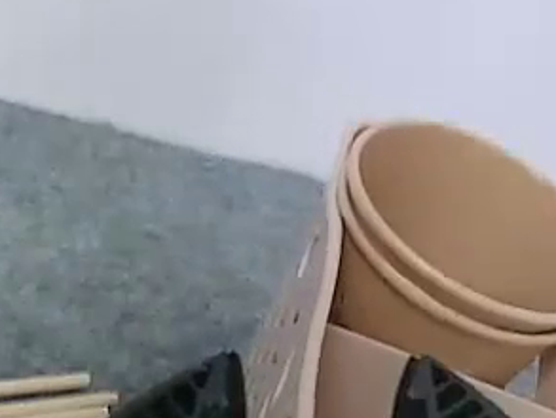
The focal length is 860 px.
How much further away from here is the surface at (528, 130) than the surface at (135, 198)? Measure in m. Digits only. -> 0.074
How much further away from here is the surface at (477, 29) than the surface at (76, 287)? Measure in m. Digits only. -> 0.100
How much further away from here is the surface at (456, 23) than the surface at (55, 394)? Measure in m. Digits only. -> 0.144
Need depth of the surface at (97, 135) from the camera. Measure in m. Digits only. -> 0.501
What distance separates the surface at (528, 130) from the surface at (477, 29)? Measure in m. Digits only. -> 0.079
